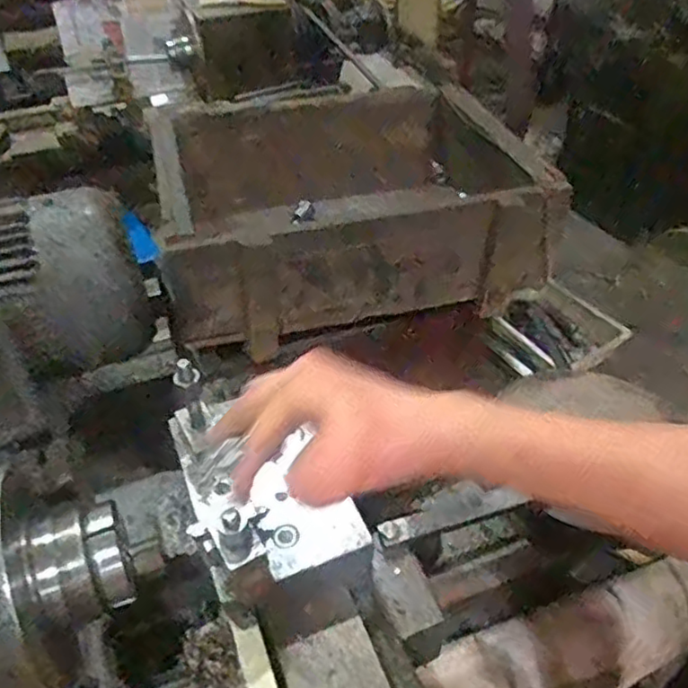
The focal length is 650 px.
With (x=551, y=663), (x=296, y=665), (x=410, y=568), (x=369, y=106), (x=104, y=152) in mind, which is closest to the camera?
(x=296, y=665)

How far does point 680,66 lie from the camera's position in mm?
645

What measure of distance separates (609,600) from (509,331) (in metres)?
0.374

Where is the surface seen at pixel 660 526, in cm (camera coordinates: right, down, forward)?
(16.3, 9.4, 33.6)

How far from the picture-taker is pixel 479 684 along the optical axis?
1.827 feet

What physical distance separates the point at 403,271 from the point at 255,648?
381 mm

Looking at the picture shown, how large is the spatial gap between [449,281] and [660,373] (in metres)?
0.400

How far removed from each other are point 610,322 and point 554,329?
75 mm

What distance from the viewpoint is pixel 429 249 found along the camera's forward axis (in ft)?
2.180

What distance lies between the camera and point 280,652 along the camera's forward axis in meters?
0.447

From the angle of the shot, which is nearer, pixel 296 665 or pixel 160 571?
pixel 296 665

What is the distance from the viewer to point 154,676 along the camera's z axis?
46.1 centimetres

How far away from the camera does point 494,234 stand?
654mm

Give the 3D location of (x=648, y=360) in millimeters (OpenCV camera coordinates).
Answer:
(407, 22, 874)

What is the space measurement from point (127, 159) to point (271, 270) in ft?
2.340

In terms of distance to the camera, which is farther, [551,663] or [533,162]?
[533,162]

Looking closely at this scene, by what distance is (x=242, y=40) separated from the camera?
1.217 meters

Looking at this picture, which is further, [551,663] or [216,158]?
[216,158]

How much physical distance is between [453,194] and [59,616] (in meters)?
0.638

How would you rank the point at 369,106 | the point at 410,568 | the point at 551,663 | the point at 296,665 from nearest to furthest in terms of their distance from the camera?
the point at 296,665
the point at 410,568
the point at 551,663
the point at 369,106

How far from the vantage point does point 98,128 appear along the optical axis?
1.157 metres

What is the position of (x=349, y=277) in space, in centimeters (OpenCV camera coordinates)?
(0.6, -6.6, 64.9)

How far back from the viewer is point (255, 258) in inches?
23.86
